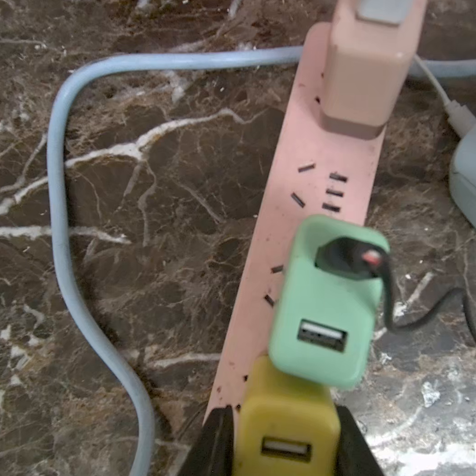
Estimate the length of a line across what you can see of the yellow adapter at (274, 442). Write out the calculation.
Physical size ≈ 2.5 cm
Edge pixels: (236, 438), (336, 450)
Apparent size = √((336 − 236)² + (450 − 438)²) = 101 px
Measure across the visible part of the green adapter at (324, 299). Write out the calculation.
Physical size ≈ 2.4 cm
Edge pixels: (281, 290), (375, 310)
Apparent size = √((375 − 281)² + (310 − 290)²) = 96 px
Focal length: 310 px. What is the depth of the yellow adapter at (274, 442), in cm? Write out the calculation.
Distance from the camera = focal length × physical size ÷ apparent size = 310 × 2.5 ÷ 101 = 7.7 cm
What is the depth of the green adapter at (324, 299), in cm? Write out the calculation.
Distance from the camera = focal length × physical size ÷ apparent size = 310 × 2.4 ÷ 96 = 7.8 cm
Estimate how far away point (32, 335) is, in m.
0.158
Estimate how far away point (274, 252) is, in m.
0.128
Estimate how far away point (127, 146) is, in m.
0.167
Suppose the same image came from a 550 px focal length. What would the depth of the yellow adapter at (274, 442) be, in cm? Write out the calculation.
Distance from the camera = focal length × physical size ÷ apparent size = 550 × 2.5 ÷ 101 = 13.6 cm
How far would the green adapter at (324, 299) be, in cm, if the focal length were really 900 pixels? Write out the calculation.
Distance from the camera = focal length × physical size ÷ apparent size = 900 × 2.4 ÷ 96 = 22.5 cm
